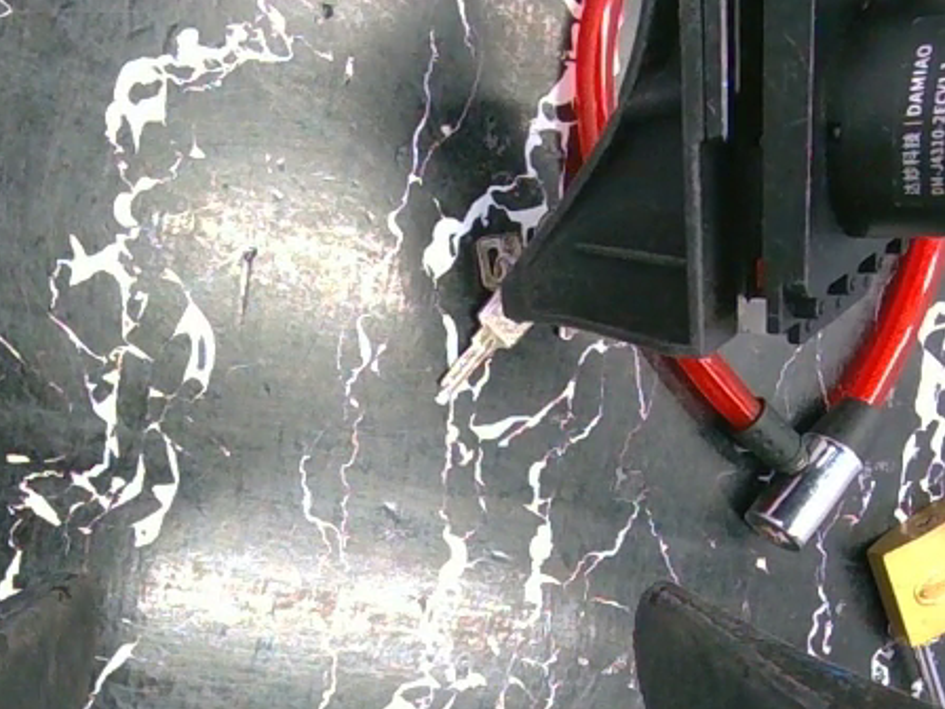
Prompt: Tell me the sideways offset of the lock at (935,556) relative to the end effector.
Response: 22.9 centimeters to the right

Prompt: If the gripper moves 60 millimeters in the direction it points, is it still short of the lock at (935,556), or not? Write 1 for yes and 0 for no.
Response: 1

